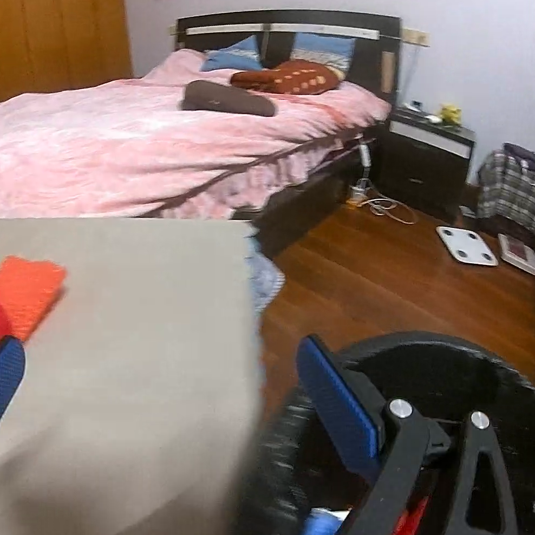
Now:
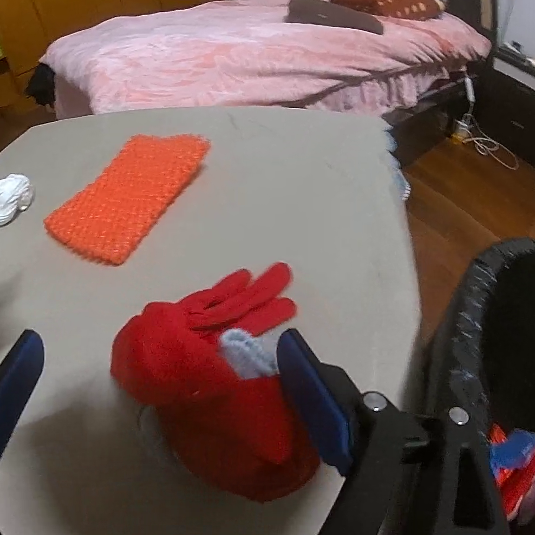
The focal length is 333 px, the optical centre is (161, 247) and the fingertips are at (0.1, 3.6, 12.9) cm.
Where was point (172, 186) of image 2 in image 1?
[35, 312]
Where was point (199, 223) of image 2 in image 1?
[57, 348]
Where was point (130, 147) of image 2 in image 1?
[3, 269]
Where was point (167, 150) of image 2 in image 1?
[33, 276]
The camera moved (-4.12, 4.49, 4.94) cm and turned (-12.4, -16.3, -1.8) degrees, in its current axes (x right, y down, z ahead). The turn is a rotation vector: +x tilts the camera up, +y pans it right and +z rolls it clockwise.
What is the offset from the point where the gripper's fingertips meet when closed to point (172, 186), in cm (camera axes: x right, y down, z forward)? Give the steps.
In image 1: (35, 312)
Lens distortion: too large to triangulate
Estimated depth ≈ 27.6 cm
Right of the camera = (x - centre x) · depth / focal length = (172 - 161) · 27.6 / 333 = 0.9 cm
Down from the camera = (y - centre y) · depth / focal length = (186 - 247) · 27.6 / 333 = -5.1 cm
Offset = (right, down, depth) - fingertips = (0.9, -5.1, 27.6) - (0.1, 3.6, 12.9) = (0.8, -8.7, 14.7) cm
Would closing now pinch that exact spot? no
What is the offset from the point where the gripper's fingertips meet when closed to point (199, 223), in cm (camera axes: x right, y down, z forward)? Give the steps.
In image 1: (57, 348)
Lens distortion: too large to triangulate
Estimated depth ≈ 26.3 cm
Right of the camera = (x - centre x) · depth / focal length = (199 - 161) · 26.3 / 333 = 3.0 cm
Down from the camera = (y - centre y) · depth / focal length = (223 - 247) · 26.3 / 333 = -1.9 cm
Offset = (right, down, depth) - fingertips = (3.0, -1.9, 26.3) - (0.1, 3.6, 12.9) = (2.9, -5.5, 13.4) cm
Would closing now pinch that exact spot? no
